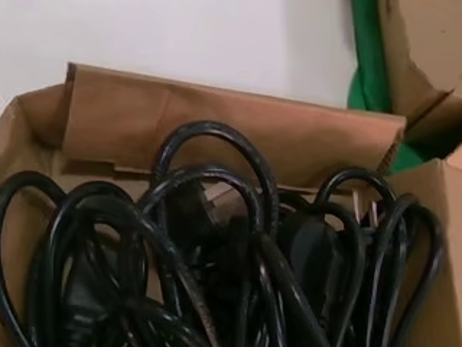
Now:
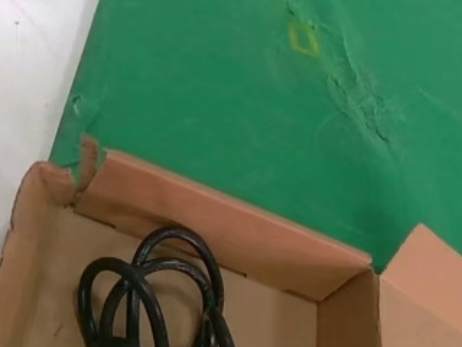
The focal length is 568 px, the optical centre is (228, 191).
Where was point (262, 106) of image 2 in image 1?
out of view
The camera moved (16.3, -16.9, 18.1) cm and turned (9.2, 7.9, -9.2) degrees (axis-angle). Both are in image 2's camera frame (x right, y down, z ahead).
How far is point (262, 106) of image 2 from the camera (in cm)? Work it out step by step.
Same point in image 1: out of view, so can't triangulate
Estimated depth ≈ 43.0 cm
